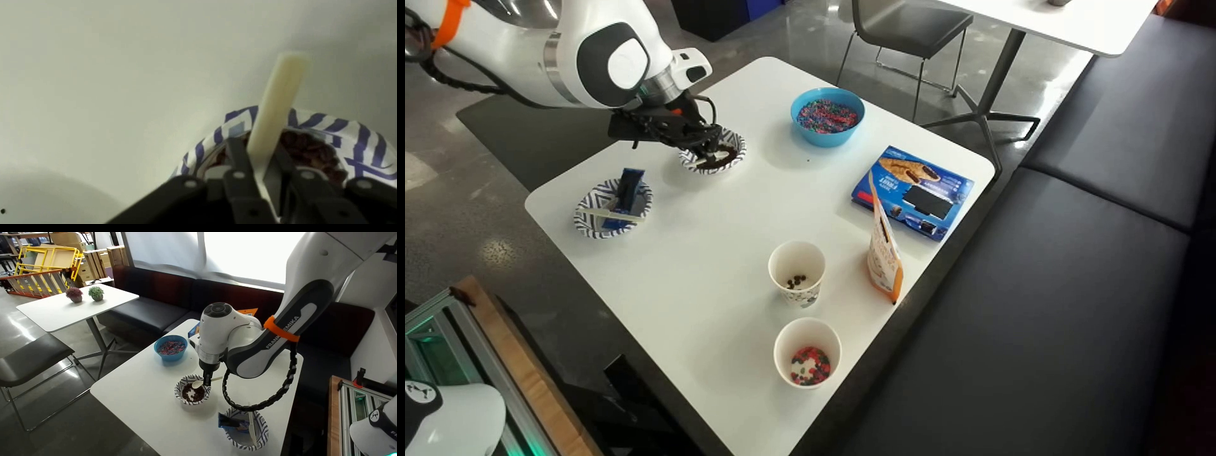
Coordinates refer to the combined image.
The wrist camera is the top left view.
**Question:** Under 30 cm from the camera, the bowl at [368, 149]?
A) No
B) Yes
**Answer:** B

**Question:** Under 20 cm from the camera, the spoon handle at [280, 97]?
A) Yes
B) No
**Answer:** A

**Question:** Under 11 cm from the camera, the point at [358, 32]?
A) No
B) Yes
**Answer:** A

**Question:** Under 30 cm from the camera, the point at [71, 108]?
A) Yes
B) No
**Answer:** A

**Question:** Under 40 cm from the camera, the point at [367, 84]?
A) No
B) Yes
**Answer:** B

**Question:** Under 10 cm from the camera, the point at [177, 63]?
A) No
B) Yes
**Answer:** A

